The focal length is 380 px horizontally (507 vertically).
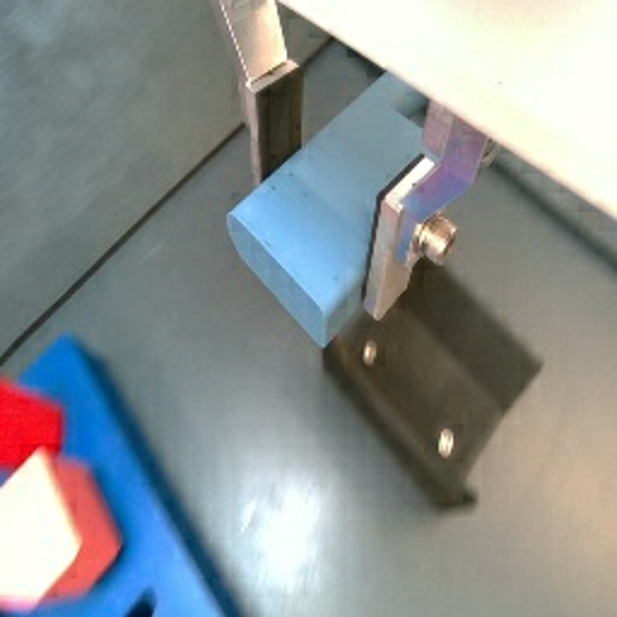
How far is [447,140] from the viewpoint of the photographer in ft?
0.312

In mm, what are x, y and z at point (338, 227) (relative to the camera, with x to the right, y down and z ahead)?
(14, -23, 141)

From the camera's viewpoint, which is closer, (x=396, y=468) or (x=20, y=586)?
(x=20, y=586)

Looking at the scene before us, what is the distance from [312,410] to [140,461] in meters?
0.130

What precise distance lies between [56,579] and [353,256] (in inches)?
7.60

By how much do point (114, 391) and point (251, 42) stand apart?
257 millimetres

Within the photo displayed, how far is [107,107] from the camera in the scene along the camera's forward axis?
1.121 ft

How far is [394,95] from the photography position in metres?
0.176

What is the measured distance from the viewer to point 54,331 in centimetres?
34.8

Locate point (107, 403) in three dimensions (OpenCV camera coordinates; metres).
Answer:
(-0.142, 0.051, 0.274)

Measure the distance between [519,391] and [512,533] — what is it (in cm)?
7.6

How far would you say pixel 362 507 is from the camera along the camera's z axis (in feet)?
0.919

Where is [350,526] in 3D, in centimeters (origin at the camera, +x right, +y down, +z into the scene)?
(3.6, 11.9, 27.7)

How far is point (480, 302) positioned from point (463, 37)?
24.3cm

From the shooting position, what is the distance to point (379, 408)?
0.823 feet

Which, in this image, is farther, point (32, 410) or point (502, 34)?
point (32, 410)

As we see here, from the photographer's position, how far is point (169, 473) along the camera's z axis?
0.982 ft

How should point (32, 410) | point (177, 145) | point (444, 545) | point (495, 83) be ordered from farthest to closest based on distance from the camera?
point (177, 145), point (444, 545), point (32, 410), point (495, 83)

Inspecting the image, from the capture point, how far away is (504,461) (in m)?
0.282

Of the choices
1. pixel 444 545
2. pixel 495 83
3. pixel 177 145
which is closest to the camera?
pixel 495 83

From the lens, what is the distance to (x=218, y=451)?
0.302 metres

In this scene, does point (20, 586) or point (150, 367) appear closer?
point (20, 586)

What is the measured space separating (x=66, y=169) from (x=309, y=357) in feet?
0.826
